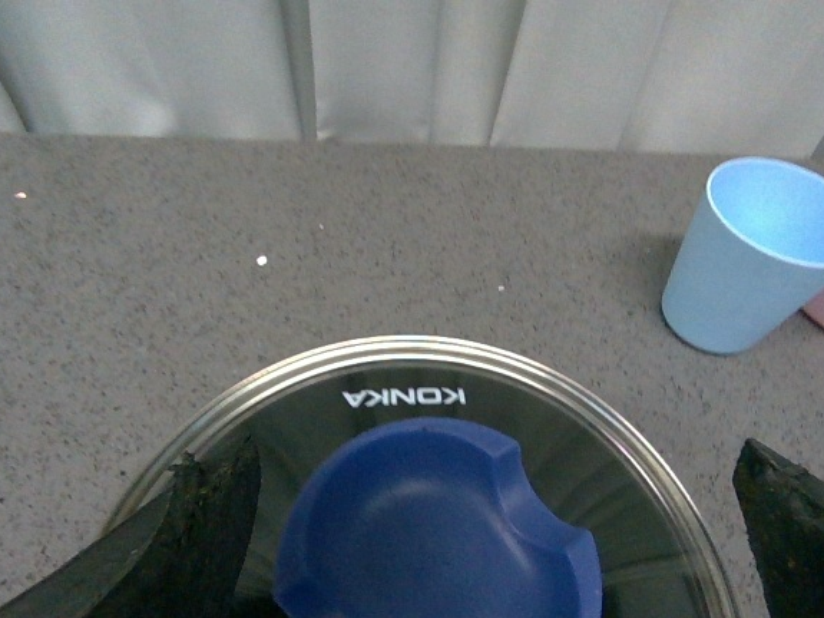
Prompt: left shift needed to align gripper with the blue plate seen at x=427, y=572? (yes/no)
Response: yes

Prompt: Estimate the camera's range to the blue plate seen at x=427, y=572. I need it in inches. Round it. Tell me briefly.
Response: The camera is 4 inches from the blue plate seen at x=427, y=572.

